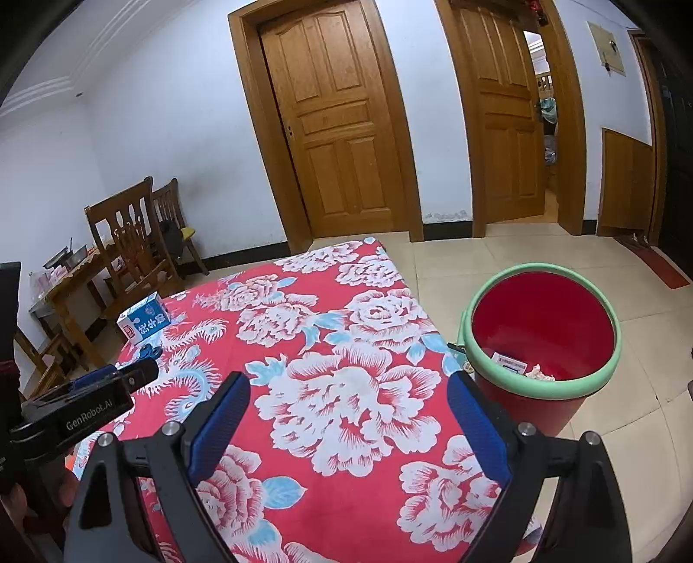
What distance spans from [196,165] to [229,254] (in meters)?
0.822

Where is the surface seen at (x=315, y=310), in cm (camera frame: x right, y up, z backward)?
(-4.5, -1.4, -37.7)

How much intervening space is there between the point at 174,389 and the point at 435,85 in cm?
179.0

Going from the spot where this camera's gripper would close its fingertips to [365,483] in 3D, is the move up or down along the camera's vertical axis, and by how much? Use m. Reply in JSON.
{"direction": "down", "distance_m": 0.104}

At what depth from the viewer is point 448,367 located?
0.245m

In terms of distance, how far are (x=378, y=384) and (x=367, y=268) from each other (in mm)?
239

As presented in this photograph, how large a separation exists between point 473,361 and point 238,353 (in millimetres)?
303

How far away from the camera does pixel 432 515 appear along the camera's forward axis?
0.135 m

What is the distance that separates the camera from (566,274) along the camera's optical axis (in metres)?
0.322

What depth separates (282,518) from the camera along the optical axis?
152 mm

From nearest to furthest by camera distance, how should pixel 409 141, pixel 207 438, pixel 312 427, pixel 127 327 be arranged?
pixel 207 438
pixel 312 427
pixel 127 327
pixel 409 141

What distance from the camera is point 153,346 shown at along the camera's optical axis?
0.394m

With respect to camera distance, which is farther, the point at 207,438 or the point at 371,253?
the point at 371,253

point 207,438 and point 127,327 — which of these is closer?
point 207,438

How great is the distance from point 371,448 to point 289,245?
75.04 inches

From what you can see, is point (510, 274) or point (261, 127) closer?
point (510, 274)

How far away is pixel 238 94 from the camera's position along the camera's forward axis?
4.238 feet

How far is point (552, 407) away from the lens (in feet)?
0.726

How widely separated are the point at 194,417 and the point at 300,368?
0.713 feet

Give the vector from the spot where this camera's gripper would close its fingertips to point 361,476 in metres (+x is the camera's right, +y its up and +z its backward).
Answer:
(0.009, -0.101, -0.047)

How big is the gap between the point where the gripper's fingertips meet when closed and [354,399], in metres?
0.126

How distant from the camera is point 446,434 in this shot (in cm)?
18.8

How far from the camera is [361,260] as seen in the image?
47.5 cm

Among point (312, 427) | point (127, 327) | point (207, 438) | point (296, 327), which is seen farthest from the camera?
point (127, 327)

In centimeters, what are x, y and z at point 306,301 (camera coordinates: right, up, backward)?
(-6.2, -0.1, -40.2)

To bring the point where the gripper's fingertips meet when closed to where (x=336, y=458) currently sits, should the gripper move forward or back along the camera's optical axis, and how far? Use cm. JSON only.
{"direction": "forward", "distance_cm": 6.5}

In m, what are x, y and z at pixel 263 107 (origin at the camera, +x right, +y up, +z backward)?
(-0.572, 1.313, -1.391)
